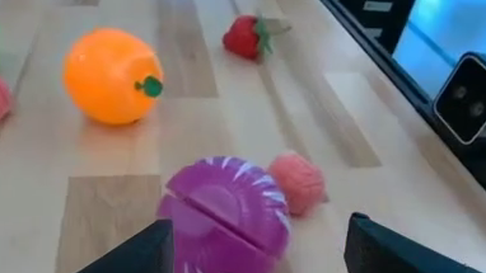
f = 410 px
Query: Tell me how wide the red toy strawberry is. In cm, please. A rough figure will do.
Result: 4 cm
Query: How far does the camera sit from the red toy strawberry? In cm, please. A rough figure will do.
Result: 32 cm
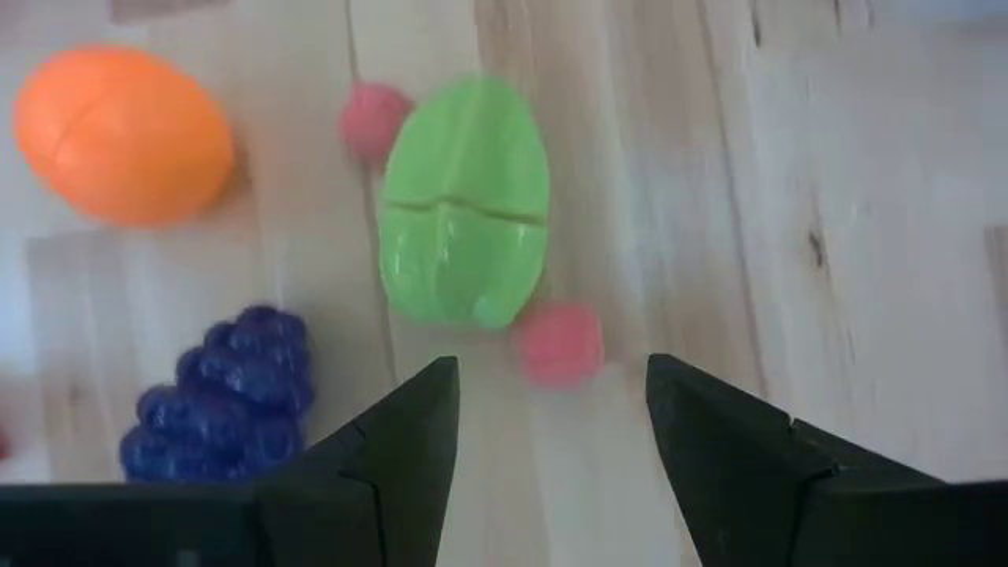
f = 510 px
Query: Tell me how wide the green fruit is. In cm, please. A rough figure will do.
Result: 5 cm
Query: How far does the camera sit from the green fruit? In cm, please. A rough figure will do.
Result: 14 cm
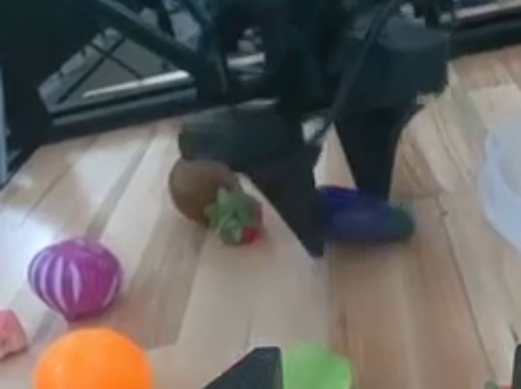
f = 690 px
Query: Tell me how wide the magenta white-striped ball is. In cm, please. A rough figure will do.
Result: 5 cm
Query: How far does the camera sit from the kiwi? In cm, please. A rough figure will do.
Result: 49 cm
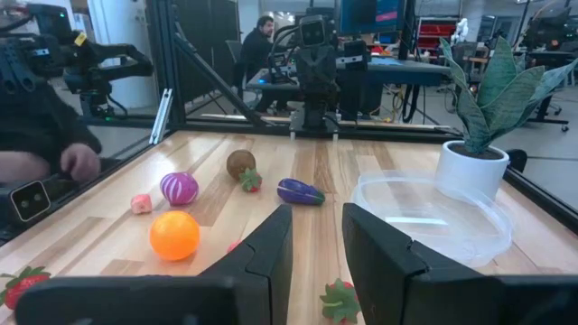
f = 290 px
Query: How far does the camera sit from the kiwi? In cm, please. A rough figure will do.
Result: 50 cm
